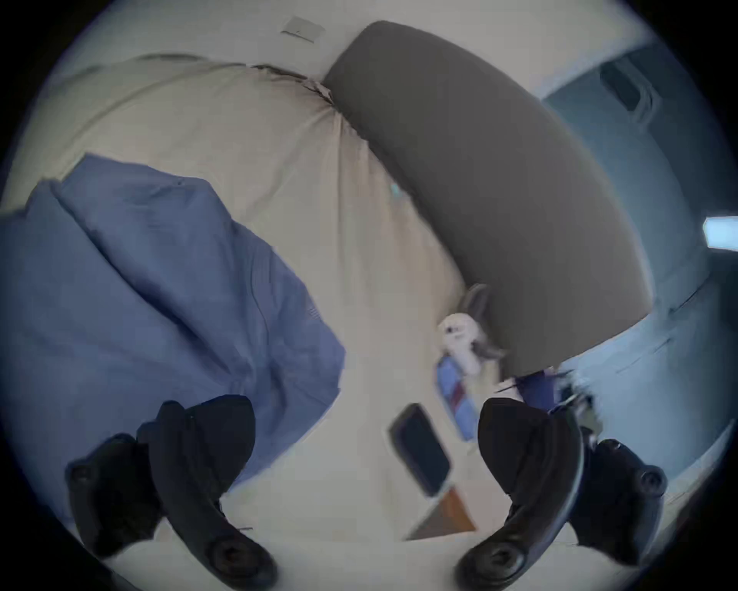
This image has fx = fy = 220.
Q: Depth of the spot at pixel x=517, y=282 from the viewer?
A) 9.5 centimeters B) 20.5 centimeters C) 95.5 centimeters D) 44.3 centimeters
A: D) 44.3 centimeters
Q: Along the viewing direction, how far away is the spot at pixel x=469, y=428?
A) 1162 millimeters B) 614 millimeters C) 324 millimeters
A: C) 324 millimeters
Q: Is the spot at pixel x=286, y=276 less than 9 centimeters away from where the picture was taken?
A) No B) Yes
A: A) No
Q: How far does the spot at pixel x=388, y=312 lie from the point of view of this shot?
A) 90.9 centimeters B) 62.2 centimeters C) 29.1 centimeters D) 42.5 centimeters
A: C) 29.1 centimeters
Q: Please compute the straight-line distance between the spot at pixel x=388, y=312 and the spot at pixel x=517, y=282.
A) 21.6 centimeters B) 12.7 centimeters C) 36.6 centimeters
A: C) 36.6 centimeters
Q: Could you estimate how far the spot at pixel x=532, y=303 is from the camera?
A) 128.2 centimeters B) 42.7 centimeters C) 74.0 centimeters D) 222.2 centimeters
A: B) 42.7 centimeters
